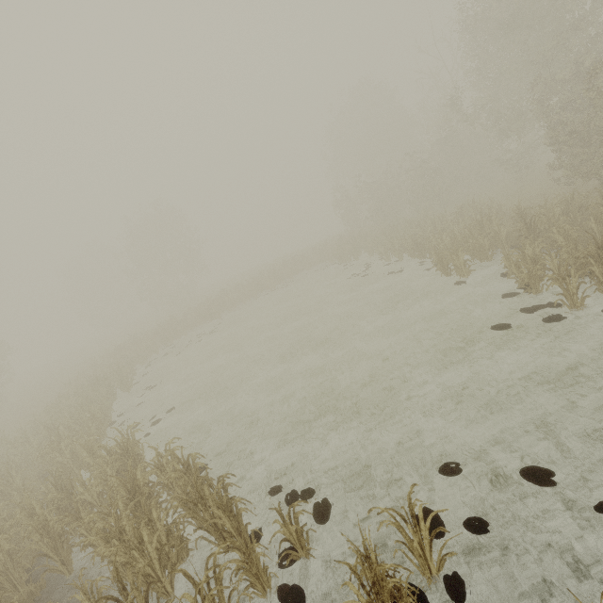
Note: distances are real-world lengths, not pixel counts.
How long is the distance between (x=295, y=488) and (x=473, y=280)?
37.0 feet

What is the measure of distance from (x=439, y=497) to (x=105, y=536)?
653 cm

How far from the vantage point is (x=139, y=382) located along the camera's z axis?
2033cm

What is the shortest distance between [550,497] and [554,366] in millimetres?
3656

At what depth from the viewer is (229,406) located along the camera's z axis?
1260cm

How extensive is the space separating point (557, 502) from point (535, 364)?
12.6ft

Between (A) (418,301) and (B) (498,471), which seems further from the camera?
(A) (418,301)

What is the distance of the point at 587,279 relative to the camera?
9602 mm

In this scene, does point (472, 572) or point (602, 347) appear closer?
point (472, 572)

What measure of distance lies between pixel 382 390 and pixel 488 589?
5379mm

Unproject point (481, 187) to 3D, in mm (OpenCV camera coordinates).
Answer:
(16532, -10403, 27625)

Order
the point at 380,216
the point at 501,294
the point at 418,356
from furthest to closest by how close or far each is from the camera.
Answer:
the point at 380,216 → the point at 501,294 → the point at 418,356

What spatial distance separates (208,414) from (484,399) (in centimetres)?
1020

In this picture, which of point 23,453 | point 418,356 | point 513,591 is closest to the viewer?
point 513,591

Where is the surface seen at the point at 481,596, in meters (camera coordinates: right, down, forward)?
(2.56, 4.18, 4.27)

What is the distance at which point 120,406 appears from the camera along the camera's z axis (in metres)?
17.7

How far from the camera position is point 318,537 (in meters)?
6.00

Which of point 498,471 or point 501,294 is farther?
point 501,294

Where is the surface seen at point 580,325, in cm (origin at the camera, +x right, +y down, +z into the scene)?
(766, 66, 827)

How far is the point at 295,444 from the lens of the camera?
8.87 meters

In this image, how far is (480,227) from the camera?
46.9 feet

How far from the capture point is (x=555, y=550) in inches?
174

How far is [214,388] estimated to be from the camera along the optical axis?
14812mm
